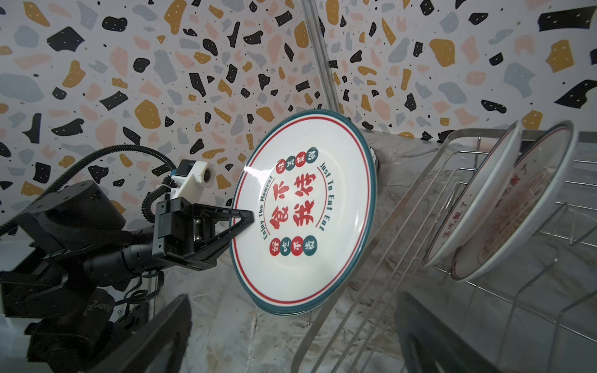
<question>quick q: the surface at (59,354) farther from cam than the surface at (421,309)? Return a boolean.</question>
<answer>True</answer>
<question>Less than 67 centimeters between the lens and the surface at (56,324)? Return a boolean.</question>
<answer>True</answer>
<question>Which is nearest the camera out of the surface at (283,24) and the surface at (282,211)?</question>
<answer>The surface at (282,211)</answer>
